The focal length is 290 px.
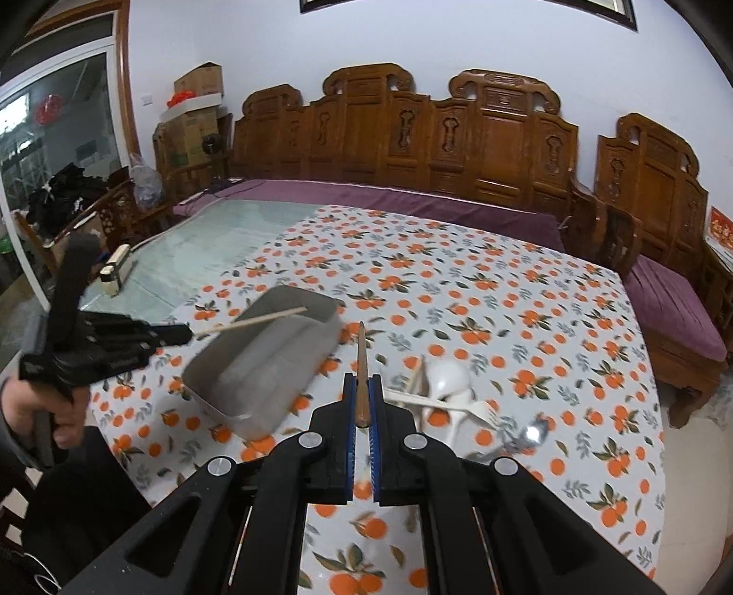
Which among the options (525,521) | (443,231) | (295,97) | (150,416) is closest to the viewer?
(525,521)

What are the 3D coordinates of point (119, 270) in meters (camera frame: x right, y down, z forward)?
(-0.652, -0.083, 0.559)

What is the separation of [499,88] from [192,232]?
1.369 metres

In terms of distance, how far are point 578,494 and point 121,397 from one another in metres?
0.617

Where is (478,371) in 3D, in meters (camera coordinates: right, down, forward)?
(0.144, 0.094, 0.346)

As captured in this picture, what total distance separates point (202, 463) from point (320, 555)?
165mm

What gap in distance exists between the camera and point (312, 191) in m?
1.366

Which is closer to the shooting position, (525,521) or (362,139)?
(525,521)

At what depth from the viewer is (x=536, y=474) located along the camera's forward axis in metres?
0.225

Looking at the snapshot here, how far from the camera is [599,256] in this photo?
2.041 feet

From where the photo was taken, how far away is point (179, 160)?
158.4cm

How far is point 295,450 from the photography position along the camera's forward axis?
0.072m

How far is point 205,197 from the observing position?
4.852 feet

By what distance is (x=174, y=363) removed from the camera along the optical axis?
0.366 meters

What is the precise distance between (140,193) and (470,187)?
1996mm

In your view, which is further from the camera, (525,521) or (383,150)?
(383,150)

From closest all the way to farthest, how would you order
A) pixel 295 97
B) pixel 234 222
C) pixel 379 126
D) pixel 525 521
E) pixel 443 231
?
pixel 525 521 → pixel 443 231 → pixel 234 222 → pixel 379 126 → pixel 295 97

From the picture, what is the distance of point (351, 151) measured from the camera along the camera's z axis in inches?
55.52

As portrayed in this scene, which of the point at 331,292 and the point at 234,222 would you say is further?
the point at 234,222

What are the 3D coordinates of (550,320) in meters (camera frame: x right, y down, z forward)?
(0.306, 0.034, 0.414)

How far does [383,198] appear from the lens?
1215 mm

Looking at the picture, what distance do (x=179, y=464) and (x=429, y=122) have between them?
148.1cm

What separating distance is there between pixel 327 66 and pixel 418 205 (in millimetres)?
1046
